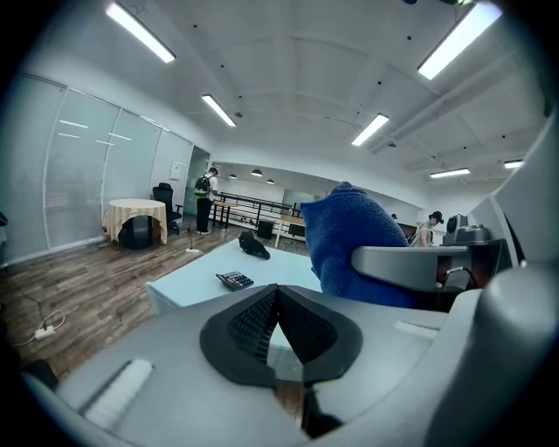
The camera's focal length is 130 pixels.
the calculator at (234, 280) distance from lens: 1.7 feet.
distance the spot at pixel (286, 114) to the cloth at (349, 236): 13.5 feet.
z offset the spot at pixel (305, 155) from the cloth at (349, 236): 11.6 feet.
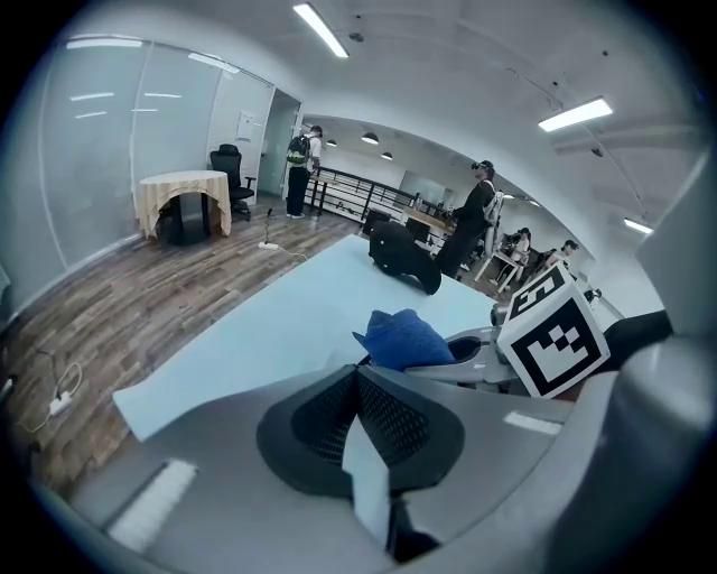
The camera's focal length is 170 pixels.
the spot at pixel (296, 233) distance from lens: 7.5 feet.
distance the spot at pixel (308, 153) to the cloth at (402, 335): 9.4 feet.
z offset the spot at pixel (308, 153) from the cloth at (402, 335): 6.2 feet.
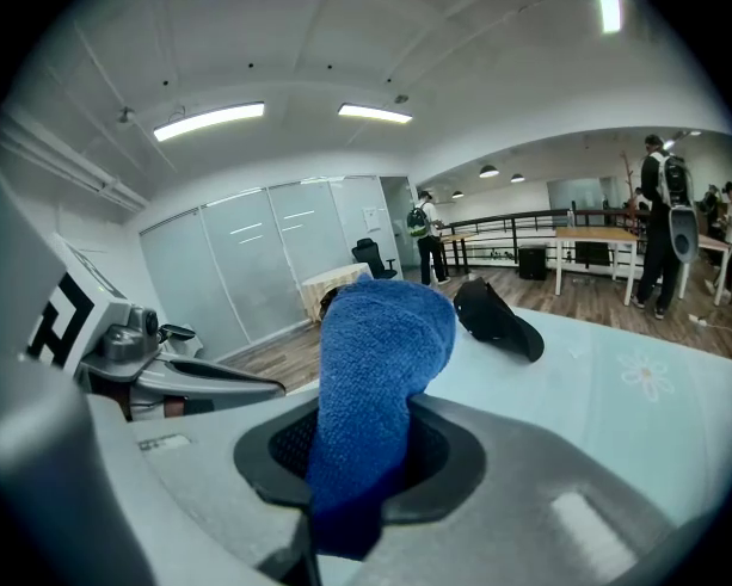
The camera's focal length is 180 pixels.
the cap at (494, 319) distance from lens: 1.1 feet.
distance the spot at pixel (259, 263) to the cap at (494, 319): 9.4 feet.
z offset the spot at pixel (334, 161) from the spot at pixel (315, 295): 2.3 feet.
